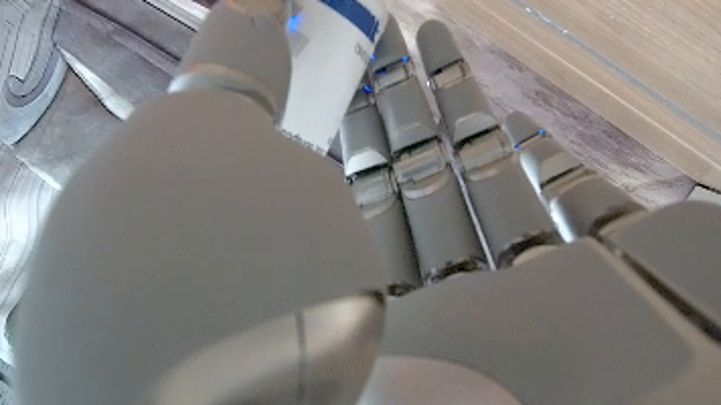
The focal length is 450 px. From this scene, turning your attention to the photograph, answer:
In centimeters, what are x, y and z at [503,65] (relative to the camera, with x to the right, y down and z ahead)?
(20.1, -17.8, 61.4)

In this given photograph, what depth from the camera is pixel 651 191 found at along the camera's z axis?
24.15 inches

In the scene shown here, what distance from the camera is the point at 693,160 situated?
497 millimetres

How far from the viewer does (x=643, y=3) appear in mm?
221

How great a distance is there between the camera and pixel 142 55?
694 mm

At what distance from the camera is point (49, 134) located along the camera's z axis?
2.445 feet

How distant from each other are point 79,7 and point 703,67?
809 millimetres

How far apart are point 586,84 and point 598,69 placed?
0.092m

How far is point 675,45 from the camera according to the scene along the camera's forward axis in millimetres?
245

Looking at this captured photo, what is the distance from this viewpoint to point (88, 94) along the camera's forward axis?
2.377ft

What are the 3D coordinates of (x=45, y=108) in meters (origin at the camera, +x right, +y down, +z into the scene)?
(-0.515, -0.144, 0.748)

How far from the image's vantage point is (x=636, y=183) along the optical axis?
61.4 centimetres

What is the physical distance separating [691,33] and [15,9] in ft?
2.985
